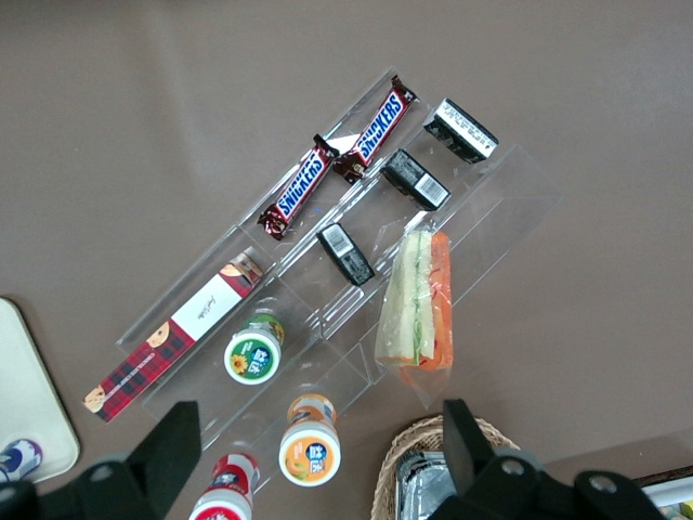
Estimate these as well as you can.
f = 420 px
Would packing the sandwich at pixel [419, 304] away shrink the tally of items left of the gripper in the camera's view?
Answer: no
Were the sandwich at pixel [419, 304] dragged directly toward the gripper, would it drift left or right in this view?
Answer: left
